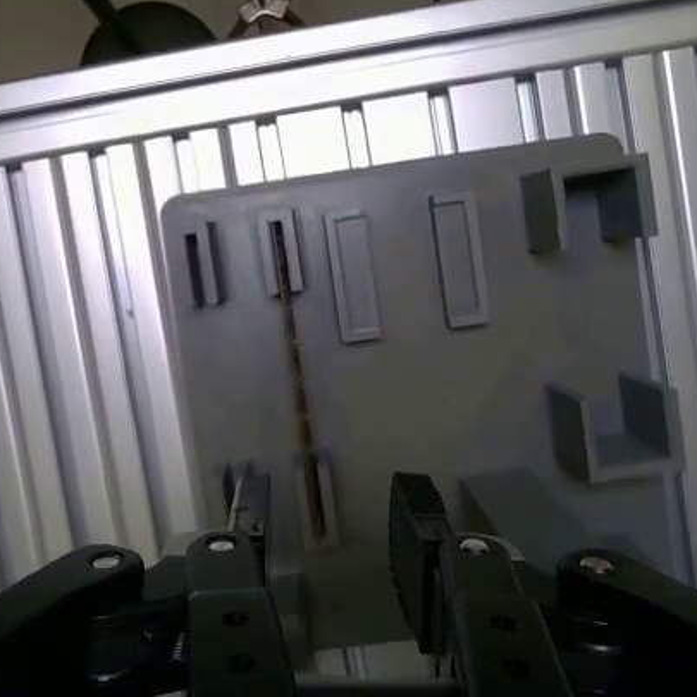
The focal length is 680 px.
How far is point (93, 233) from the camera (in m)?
0.315
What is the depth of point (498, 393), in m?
0.304
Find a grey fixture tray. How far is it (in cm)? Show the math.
Position in the image: (467, 284)
Edges: (193, 431), (647, 363)
Apparent size = √((647 - 193)² + (431 - 363)²) = 459 px
Real size ≈ 20.6 cm
Depth = focal length · real size / apparent size = 680 · 20.6 / 459 = 30.5 cm
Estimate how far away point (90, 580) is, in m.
0.101
